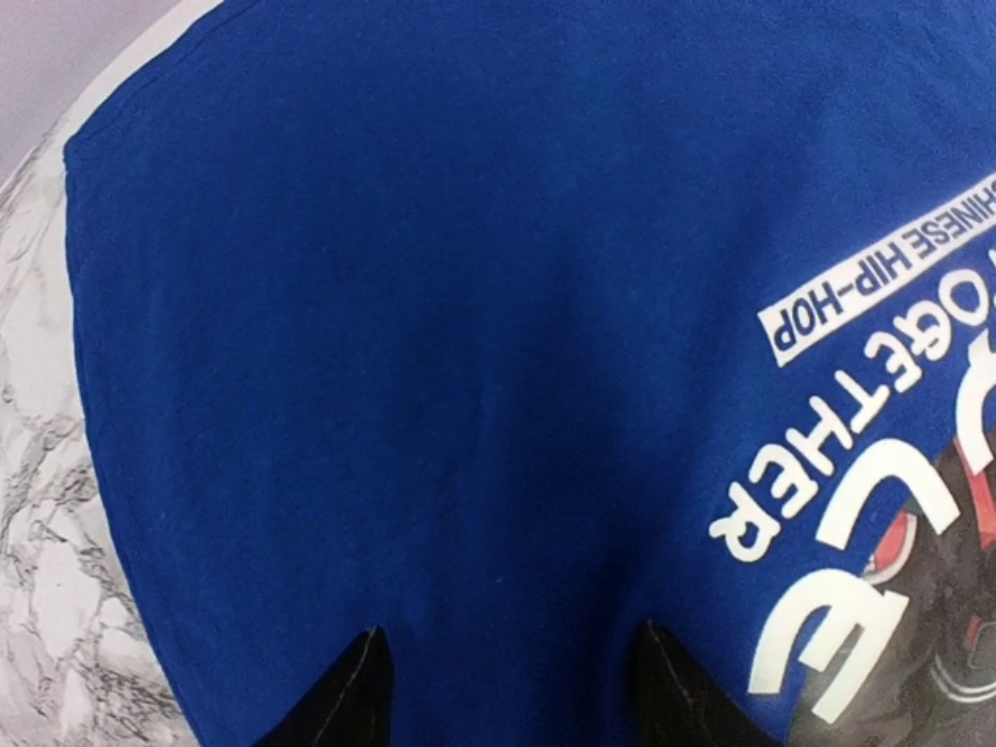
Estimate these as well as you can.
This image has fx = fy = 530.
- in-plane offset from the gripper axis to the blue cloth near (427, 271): Left: 2.0 cm; up: 6.1 cm.
